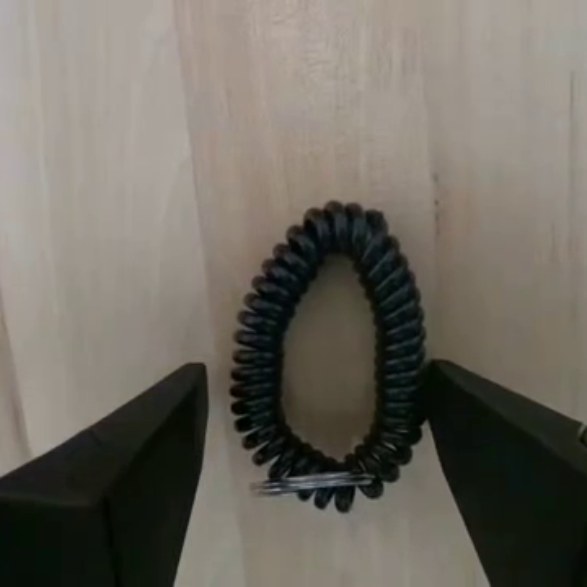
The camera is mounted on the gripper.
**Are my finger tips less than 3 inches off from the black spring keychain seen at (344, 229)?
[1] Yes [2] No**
[1] Yes

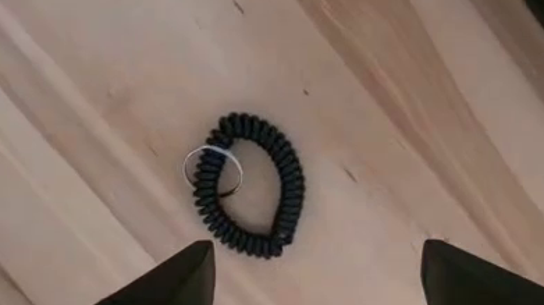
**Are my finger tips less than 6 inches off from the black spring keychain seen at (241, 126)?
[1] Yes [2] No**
[1] Yes

